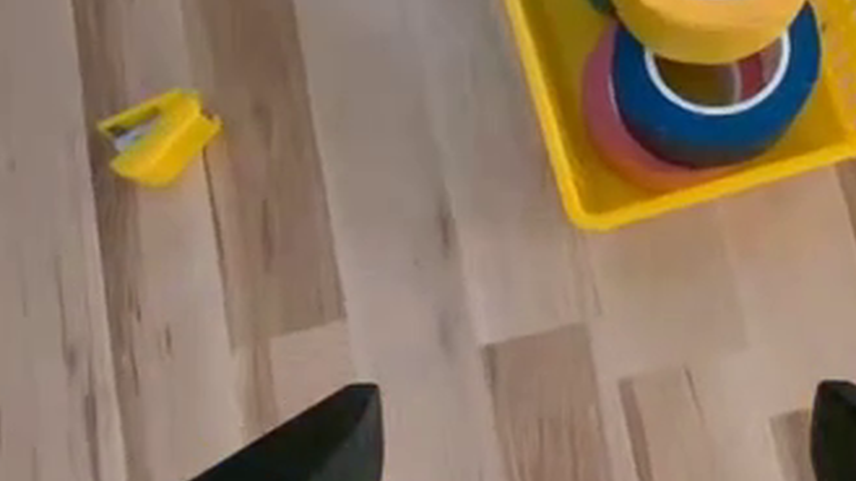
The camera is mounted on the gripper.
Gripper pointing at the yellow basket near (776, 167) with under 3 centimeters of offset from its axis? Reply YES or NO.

NO.

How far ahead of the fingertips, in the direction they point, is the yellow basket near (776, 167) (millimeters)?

135 millimeters.

